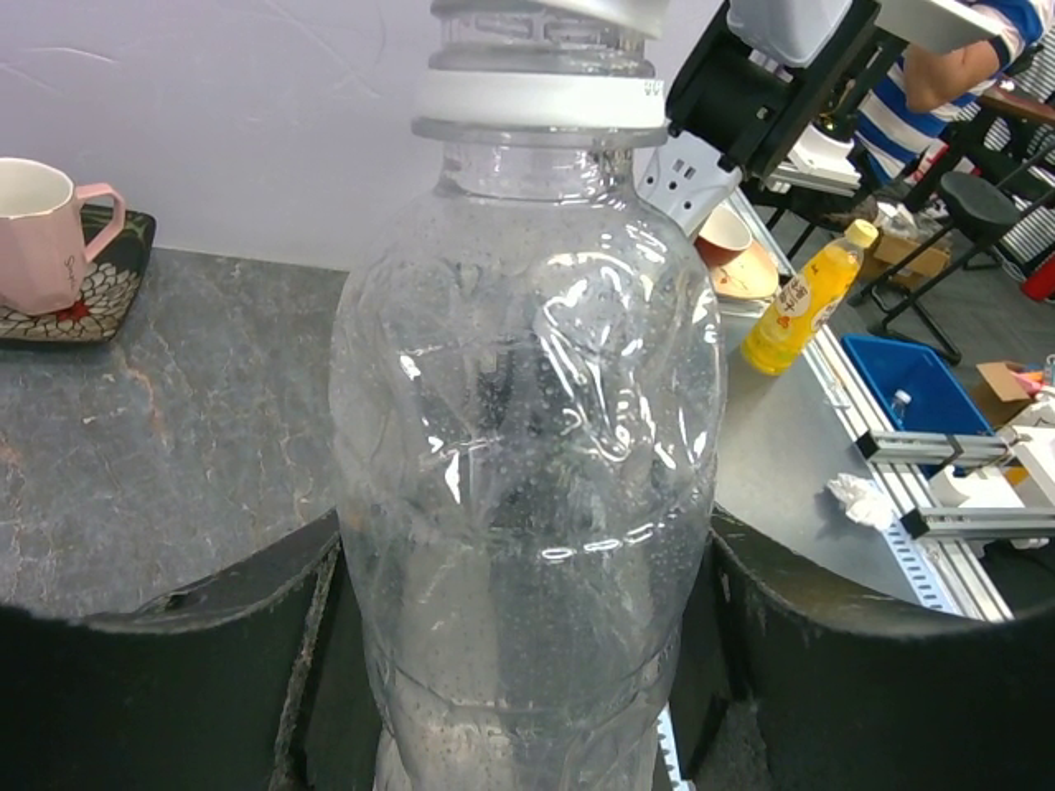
[request] Pushing the bottle at (815,292) from its left side in the image, would it travel toward the edge or the middle of the photo?
[reply] The edge
[request] Nudge the bottle at (815,292) a little rightward in the picture: are the pink mug at (45,256) and the bottle at (815,292) then further apart or closer together?
[reply] Further apart
